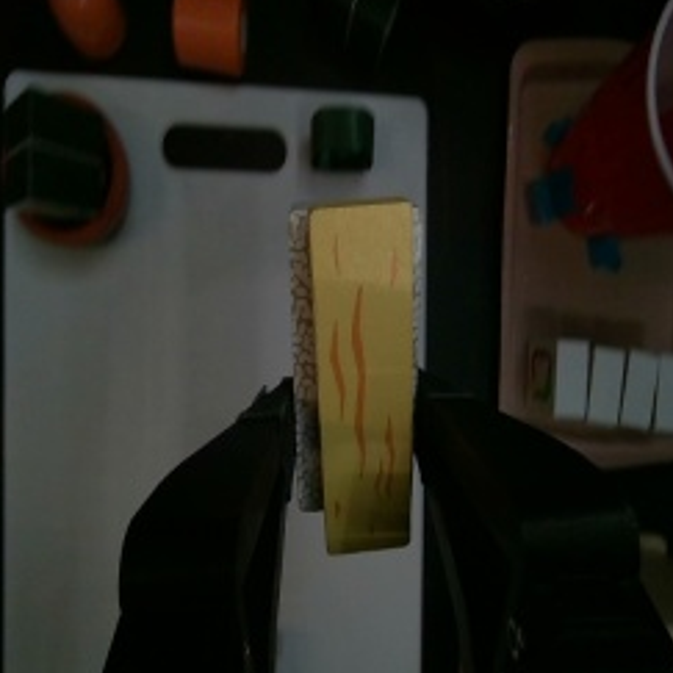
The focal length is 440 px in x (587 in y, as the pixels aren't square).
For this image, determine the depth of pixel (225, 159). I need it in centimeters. 28.9 cm
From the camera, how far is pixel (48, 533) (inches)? 10.8 in
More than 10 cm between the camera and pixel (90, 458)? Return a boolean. true
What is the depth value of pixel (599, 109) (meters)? 0.247 m
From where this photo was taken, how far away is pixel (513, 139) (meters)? 0.301 m
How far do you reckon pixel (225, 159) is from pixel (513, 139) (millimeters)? 197 mm
